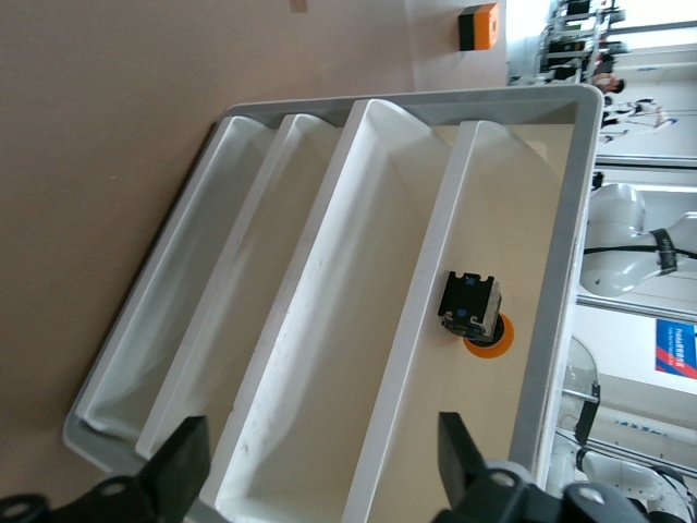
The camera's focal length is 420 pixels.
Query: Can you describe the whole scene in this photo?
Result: A grey tray holding long white bins rests on a brown surface, with a small black part with an orange ring in one of the bins and an orange and black block outside the tray. Dark gripper fingers reach in from the bottom edge. White robot arms and other equipment can be seen in the background on the right.
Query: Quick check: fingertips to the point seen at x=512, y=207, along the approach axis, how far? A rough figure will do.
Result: Around 15 cm
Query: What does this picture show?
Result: It shows a robot gripper's view of a divided container on a brown surface in what looks like a robotics workspace.
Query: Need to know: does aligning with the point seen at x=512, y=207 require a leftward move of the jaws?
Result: No
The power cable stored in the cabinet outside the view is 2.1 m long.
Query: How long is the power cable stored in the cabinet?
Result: The power cable is 2.1 m long.
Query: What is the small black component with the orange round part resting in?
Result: It is in the rightmost long bin of the grey tray.
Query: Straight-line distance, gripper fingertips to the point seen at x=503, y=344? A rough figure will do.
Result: Around 18 cm
